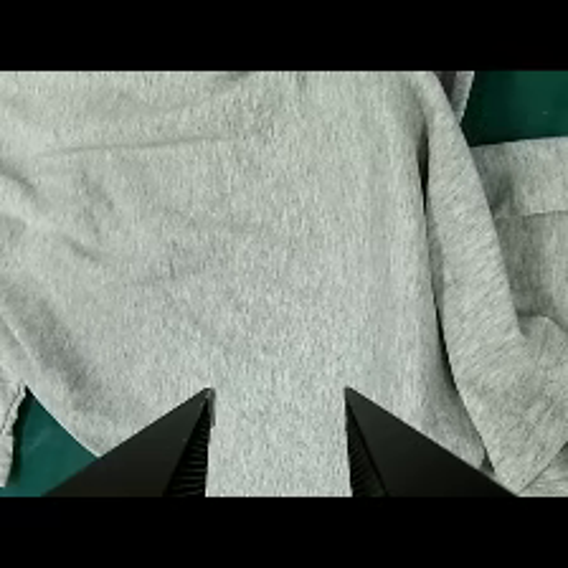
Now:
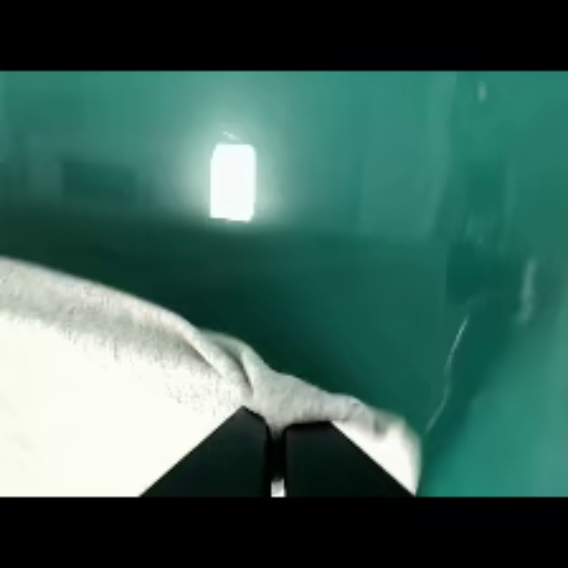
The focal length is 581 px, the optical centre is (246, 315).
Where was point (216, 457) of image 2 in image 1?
on the gripper
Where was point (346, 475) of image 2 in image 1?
on the gripper
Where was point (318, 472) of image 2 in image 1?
on the gripper
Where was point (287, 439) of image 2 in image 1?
on the gripper
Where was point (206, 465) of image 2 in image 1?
on the gripper
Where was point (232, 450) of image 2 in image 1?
on the gripper
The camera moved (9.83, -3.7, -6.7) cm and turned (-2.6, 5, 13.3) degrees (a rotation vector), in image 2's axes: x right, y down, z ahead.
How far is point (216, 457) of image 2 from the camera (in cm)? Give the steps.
In image 1: it moves with the camera, so can't triangulate
Estimated depth ≈ 11.9 cm
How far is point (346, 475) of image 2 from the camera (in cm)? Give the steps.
In image 1: it moves with the camera, so can't triangulate
Estimated depth ≈ 11.4 cm
